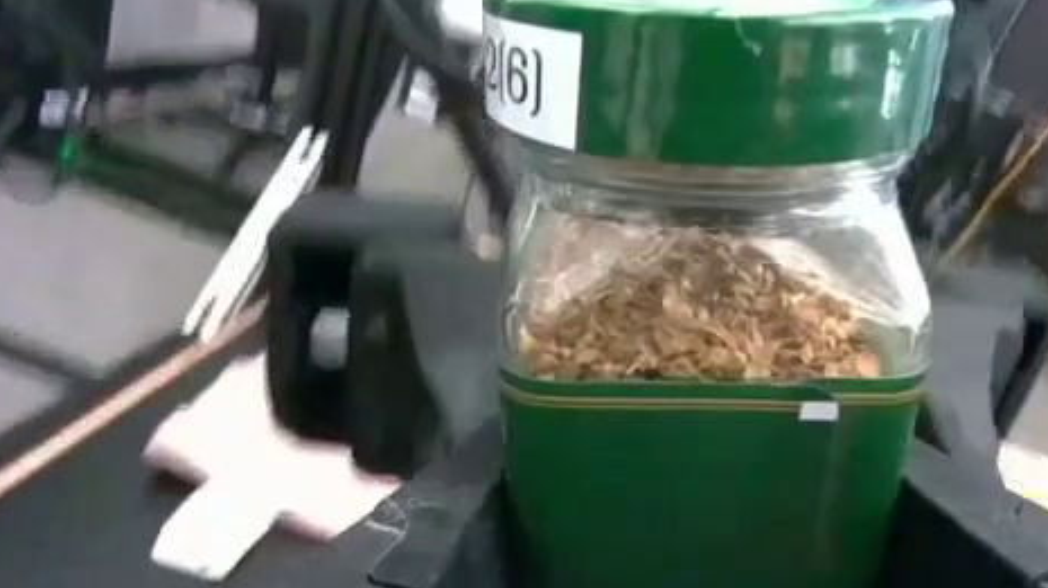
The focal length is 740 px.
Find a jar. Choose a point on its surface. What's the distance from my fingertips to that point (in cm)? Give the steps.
Where the fingertips would meet: pixel (695, 450), depth ≈ 10.9 cm
Jar: pixel (713, 93), depth ≈ 6.1 cm
Forward = object depth − fingertip depth = 6.1 − 10.9 = -4.8 cm
Right of the fingertips ≈ -0.3 cm
Down from the fingertips ≈ -3.8 cm
Total distance = √(forward² + right² + down²) = √((-4.8)² + (-0.3)² + (-3.8)²) = 6.1 cm
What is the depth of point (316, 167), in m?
0.515
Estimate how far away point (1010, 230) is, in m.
3.858
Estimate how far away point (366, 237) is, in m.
0.150
